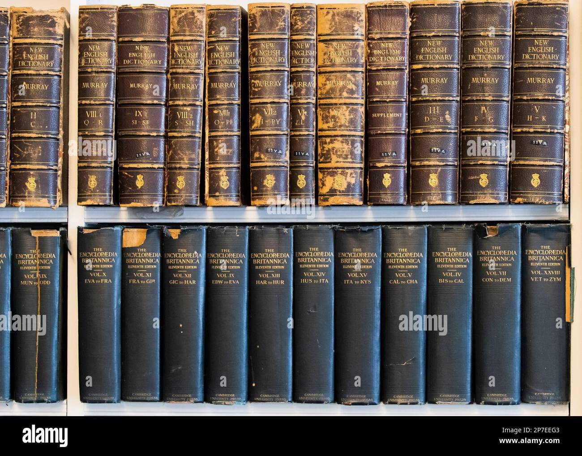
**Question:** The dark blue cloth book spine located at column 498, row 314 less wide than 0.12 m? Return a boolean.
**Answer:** True

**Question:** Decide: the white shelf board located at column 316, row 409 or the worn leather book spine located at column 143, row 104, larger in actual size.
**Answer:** white shelf board

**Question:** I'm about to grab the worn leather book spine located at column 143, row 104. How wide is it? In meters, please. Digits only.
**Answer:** 0.08

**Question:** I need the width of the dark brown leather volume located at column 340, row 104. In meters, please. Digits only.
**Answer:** 0.08

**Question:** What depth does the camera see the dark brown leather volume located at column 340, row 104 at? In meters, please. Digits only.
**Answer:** 1.57

